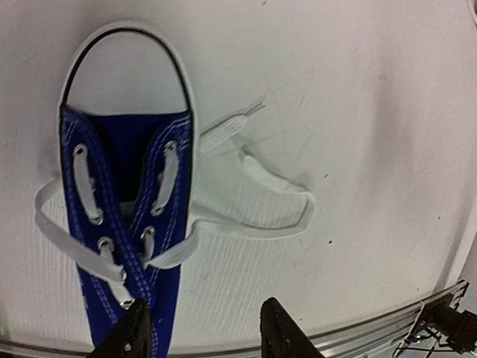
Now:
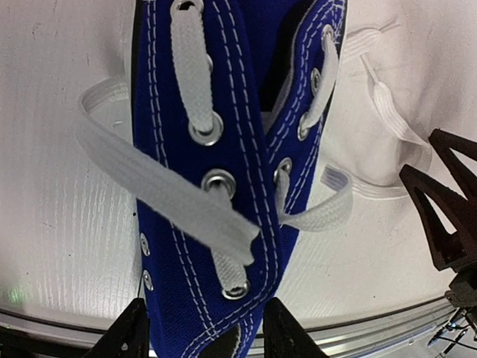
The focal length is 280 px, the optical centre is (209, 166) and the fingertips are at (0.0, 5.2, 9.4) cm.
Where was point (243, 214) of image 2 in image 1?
[116, 259]
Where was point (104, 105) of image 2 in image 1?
[53, 196]
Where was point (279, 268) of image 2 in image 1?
[150, 289]
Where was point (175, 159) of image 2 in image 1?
[84, 232]
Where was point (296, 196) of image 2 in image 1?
[166, 247]
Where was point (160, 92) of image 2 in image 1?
[73, 197]
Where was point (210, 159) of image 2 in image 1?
[100, 231]
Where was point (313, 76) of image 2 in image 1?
[161, 176]
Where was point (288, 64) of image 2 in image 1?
[140, 174]
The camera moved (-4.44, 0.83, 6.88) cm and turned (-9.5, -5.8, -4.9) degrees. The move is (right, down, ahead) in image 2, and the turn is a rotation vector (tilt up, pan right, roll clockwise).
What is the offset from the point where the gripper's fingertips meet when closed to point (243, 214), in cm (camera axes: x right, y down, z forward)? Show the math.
Match in image 1: (116, 259)
Lens distortion: too large to triangulate
Depth by eye: about 7.5 cm
Right of the camera = (x - centre x) * depth / focal length = (243 - 209) * 7.5 / 280 = 0.9 cm
Down from the camera = (y - centre y) * depth / focal length = (214 - 166) * 7.5 / 280 = 1.3 cm
From the fingertips = (right, down, depth) - fingertips = (0.9, 1.3, 7.5) - (0.0, 5.2, 9.4) = (0.9, -3.9, -1.9) cm
Would the fingertips close on that exact spot? no
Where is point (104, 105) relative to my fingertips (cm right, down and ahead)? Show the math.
Match in image 1: (53, 196)
Lens distortion: too large to triangulate
Depth by eye: about 11.5 cm
Right of the camera: about -4.6 cm
Down from the camera: about -2.7 cm
From the fingertips = (right, down, depth) - fingertips = (-4.6, -2.7, 11.5) - (0.0, 5.2, 9.4) = (-4.6, -7.9, 2.1) cm
Would the fingertips close on that exact spot? no
